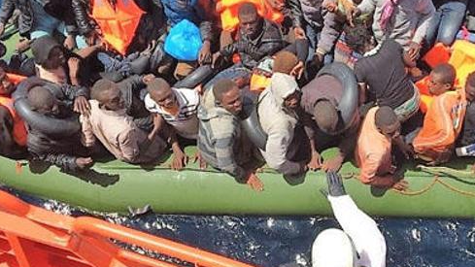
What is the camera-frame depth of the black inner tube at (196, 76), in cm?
623.0
